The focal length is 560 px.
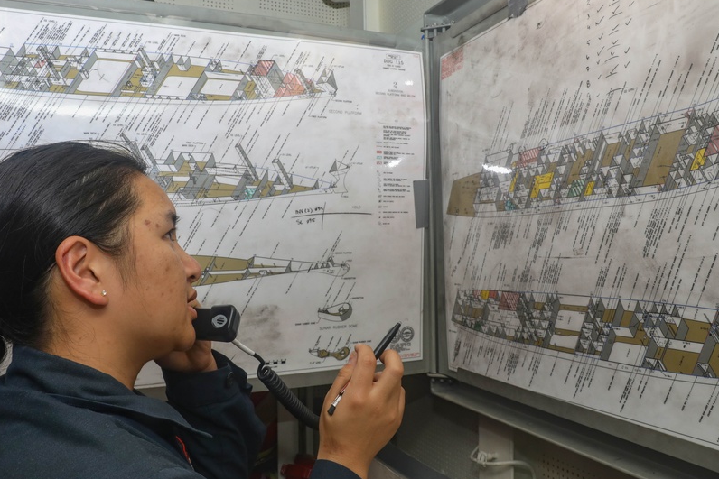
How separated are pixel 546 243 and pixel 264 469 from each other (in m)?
1.24

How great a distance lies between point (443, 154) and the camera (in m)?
1.42

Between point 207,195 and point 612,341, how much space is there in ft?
2.81

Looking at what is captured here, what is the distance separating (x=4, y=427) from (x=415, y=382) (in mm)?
1271

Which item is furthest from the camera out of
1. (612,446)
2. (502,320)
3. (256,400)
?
(256,400)

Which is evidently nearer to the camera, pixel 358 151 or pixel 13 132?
pixel 13 132

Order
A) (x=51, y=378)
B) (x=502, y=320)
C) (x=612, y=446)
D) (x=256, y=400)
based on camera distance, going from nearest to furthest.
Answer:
1. (x=51, y=378)
2. (x=612, y=446)
3. (x=502, y=320)
4. (x=256, y=400)

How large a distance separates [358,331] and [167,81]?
72 cm

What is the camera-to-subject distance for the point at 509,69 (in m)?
1.18

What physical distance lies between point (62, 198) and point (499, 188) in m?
0.84

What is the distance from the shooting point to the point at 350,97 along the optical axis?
137cm

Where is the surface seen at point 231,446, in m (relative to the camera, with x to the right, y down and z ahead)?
(-0.22, 0.36, 0.98)

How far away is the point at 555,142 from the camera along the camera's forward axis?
1057mm

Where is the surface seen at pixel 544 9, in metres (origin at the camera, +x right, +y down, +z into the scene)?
(0.36, -0.45, 1.09)

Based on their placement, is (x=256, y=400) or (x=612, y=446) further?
(x=256, y=400)

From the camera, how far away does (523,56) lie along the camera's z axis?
114cm

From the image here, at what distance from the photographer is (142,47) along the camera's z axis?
47.9 inches

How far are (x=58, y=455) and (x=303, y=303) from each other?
0.78 metres

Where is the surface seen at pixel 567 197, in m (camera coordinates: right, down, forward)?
(0.38, -0.08, 1.03)

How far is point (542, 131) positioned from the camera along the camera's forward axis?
1089mm

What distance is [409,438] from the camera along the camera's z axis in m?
1.82

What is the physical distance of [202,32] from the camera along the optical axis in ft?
4.15
